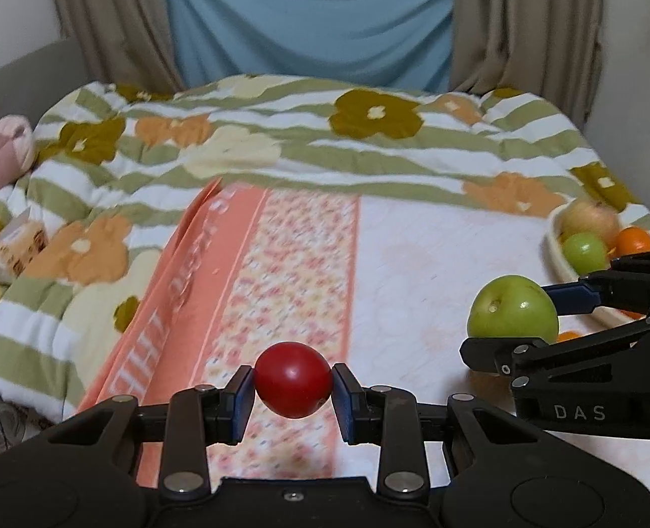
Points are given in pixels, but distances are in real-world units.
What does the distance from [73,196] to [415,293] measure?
813mm

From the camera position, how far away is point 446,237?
389mm

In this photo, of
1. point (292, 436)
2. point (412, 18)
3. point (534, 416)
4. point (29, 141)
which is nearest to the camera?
point (534, 416)

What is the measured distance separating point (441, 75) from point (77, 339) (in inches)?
62.05

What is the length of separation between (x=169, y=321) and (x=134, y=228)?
1.774 ft

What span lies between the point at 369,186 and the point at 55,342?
684 millimetres

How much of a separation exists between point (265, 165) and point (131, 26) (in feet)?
3.184

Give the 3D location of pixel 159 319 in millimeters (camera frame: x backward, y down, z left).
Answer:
(-261, 41, 124)

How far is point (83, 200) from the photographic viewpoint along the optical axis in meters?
0.755

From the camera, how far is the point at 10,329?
0.477m

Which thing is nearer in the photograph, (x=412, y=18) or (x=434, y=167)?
(x=434, y=167)

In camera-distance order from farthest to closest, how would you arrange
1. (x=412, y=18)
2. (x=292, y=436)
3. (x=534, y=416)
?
(x=412, y=18), (x=292, y=436), (x=534, y=416)

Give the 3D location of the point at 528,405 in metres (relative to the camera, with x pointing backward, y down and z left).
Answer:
(-0.116, 0.050, -0.076)

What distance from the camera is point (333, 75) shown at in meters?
1.428

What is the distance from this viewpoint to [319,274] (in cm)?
34.8

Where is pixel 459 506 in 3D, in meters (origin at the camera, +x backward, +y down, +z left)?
(-0.051, 0.040, -0.024)

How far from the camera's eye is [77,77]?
113.6 cm

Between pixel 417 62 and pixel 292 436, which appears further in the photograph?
pixel 417 62

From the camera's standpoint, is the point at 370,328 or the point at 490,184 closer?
the point at 370,328

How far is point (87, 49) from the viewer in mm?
1147

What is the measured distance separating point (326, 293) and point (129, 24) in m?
1.446

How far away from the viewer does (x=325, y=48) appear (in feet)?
4.442

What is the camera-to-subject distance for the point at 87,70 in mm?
1208
